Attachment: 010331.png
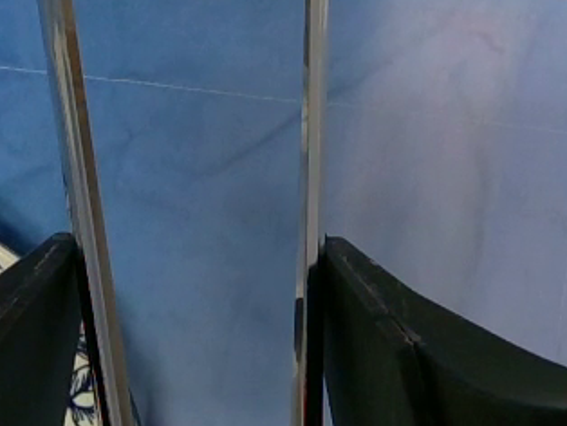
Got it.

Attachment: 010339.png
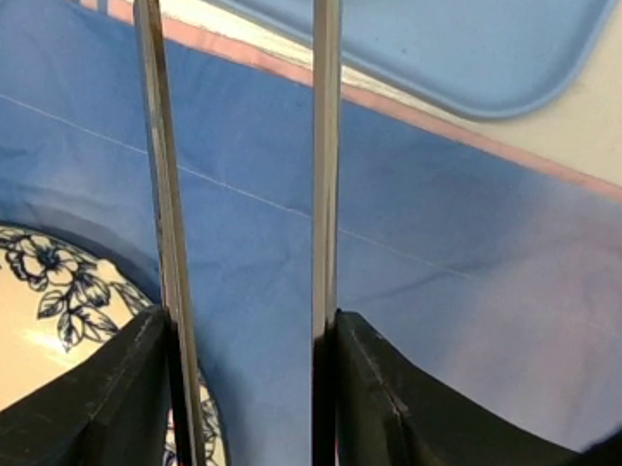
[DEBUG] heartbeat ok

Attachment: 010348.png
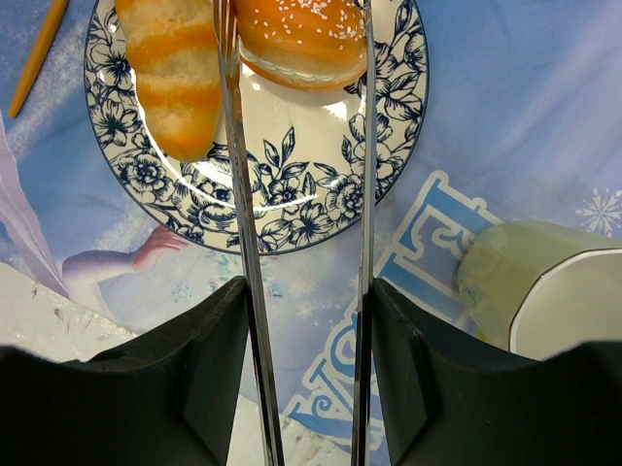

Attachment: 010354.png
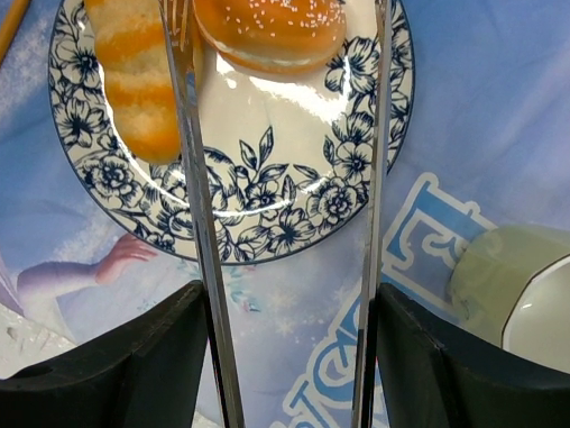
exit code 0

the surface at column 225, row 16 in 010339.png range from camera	27.3 cm
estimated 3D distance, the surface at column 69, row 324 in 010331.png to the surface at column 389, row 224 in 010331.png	15.4 cm
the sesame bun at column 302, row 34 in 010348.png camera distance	19.8 cm
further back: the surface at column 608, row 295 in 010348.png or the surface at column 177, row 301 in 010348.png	the surface at column 177, row 301 in 010348.png
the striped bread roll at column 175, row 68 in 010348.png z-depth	21.7 cm
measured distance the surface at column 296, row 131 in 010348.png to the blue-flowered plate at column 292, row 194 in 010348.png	4.2 cm
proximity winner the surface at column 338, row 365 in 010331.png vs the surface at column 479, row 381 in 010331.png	the surface at column 479, row 381 in 010331.png
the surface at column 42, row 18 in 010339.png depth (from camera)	27.6 cm
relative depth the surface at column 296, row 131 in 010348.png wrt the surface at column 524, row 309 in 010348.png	9.2 cm
